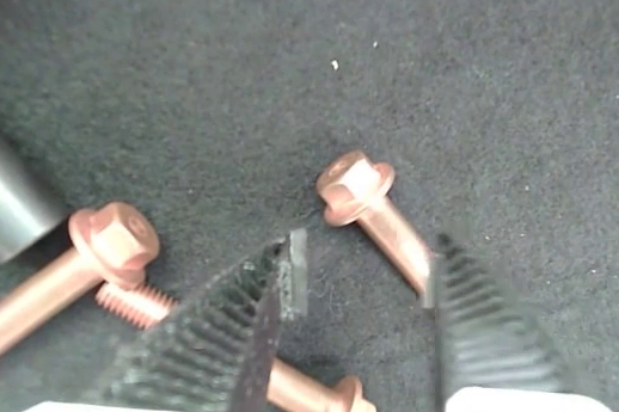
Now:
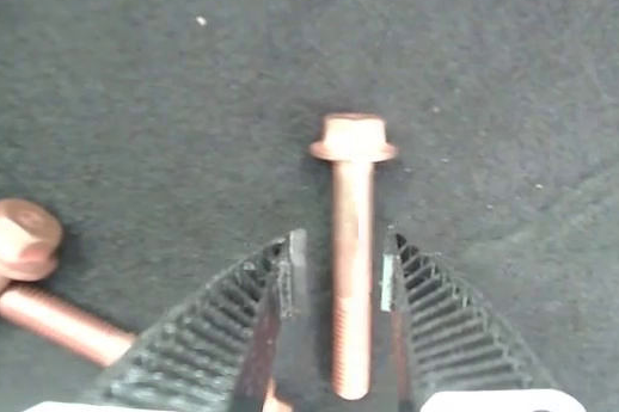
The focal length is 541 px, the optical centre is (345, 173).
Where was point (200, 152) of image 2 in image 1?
[305, 188]
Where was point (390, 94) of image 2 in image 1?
[485, 165]
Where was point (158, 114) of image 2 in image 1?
[275, 145]
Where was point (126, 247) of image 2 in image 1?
[216, 268]
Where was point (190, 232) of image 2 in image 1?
hidden
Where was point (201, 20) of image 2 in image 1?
[334, 64]
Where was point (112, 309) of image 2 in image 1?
hidden
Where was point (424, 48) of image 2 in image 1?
[524, 128]
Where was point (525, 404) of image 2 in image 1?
on the gripper
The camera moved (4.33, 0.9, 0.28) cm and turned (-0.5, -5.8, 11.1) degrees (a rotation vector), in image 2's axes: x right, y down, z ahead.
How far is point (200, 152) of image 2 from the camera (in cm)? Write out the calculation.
In image 1: (305, 188)
Lens distortion: small
Corrected for the turn = (305, 188) rotated by (0.5, 5.8, -11.1) degrees = (363, 185)
Shift in x = 363 − 200 = 163 px
Pixels from centre = 363 − 345 = 18 px
Depth = (focal length × move right − pixels from centre × move ahead) ÷ shift = (541 × 4.33 − 18 × 0.28) ÷ 163 = (2342.53 − 5.04) ÷ 163 = 2337.49 ÷ 163 = 14.3 cm
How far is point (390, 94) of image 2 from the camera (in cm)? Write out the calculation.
In image 1: (485, 165)
Lens distortion: small
Corrected for the turn = (485, 165) rotated by (0.5, 5.8, -11.1) degrees = (540, 127)
Shift in x = 540 − 390 = 150 px
Pixels from centre = 540 − 345 = 195 px
Depth = (focal length × move right − pixels from centre × move ahead) ÷ shift = (541 × 4.33 − 195 × 0.28) ÷ 150 = (2342.53 − 54.6) ÷ 150 = 2287.93 ÷ 150 = 15.3 cm
